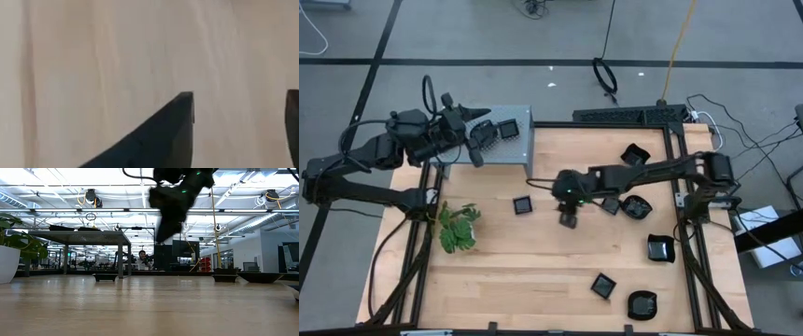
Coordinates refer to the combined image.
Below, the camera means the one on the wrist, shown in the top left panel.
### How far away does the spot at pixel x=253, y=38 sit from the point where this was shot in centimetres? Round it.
About 19 centimetres.

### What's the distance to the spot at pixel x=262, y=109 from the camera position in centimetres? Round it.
About 18 centimetres.

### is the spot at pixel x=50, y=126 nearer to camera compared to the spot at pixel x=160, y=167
Nope.

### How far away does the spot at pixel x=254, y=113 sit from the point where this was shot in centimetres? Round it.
About 18 centimetres.

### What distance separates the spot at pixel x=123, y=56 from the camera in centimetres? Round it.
About 21 centimetres.

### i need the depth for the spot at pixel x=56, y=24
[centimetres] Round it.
About 23 centimetres.

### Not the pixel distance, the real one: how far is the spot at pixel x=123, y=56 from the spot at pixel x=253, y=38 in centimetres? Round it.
About 8 centimetres.

